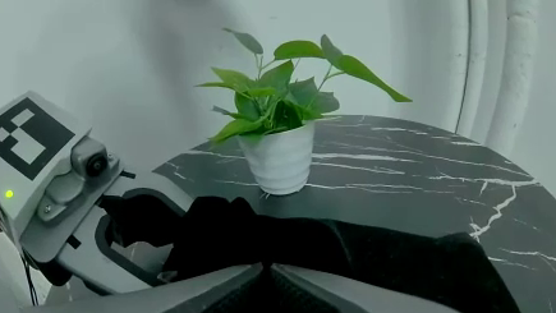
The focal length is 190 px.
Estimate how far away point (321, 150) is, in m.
0.367
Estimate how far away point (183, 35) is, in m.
0.384
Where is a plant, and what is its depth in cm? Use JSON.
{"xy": [274, 91], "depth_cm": 18.4}
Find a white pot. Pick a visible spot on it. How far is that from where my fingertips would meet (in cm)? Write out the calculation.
Where the fingertips would meet: at (257, 264), depth ≈ 10.7 cm
White pot: at (279, 159), depth ≈ 22.6 cm
Ahead = object depth − fingertip depth = 22.6 − 10.7 = 11.9 cm
Right of the fingertips ≈ 1.8 cm
Down from the fingertips ≈ -7.0 cm
Distance = √(ahead² + right² + down²) = √(11.9² + 1.8² + (-7.0)²) = 13.9 cm
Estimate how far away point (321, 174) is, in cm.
29.9
